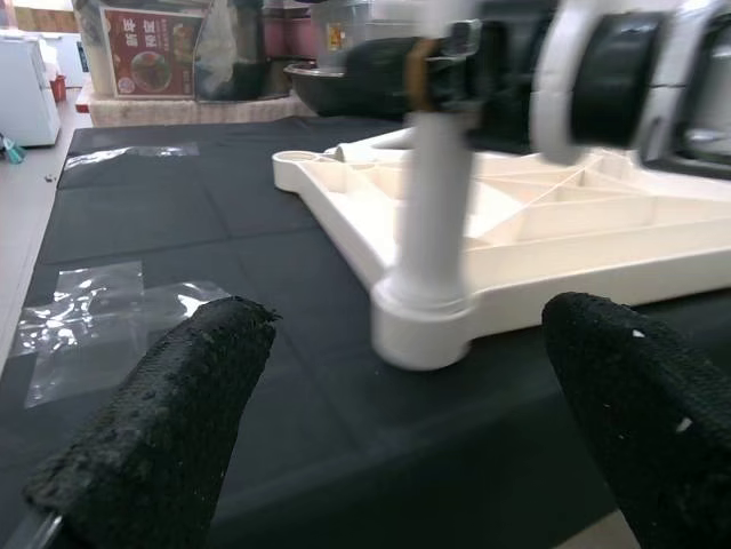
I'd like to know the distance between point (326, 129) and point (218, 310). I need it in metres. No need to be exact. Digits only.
0.73

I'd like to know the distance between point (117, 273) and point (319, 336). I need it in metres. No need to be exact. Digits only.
0.16

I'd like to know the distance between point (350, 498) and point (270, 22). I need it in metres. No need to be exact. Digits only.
1.14

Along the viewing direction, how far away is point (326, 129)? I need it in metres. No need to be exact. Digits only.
0.77

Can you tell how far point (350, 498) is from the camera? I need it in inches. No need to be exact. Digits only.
8

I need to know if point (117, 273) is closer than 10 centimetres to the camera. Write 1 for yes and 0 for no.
0

